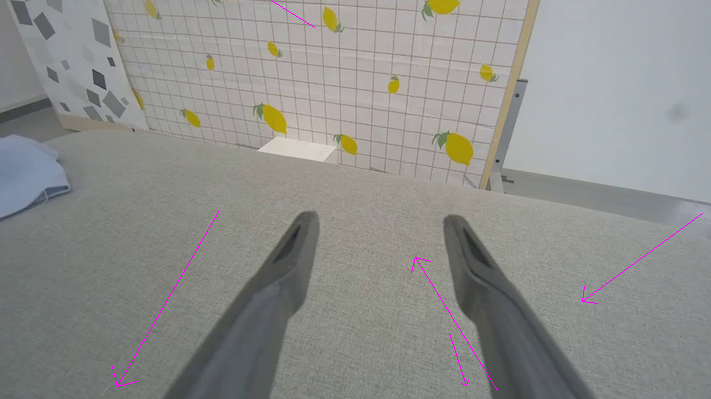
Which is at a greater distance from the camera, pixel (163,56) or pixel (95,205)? pixel (163,56)
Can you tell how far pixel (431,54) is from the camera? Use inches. 30.7 inches
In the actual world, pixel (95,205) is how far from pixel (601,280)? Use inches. 21.3 inches
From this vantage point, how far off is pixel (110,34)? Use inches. 41.6 inches
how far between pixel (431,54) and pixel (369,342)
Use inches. 29.2 inches
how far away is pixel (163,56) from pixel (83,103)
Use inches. 21.5 inches
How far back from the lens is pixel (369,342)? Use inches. 9.3 inches
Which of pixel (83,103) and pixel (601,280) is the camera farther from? pixel (83,103)
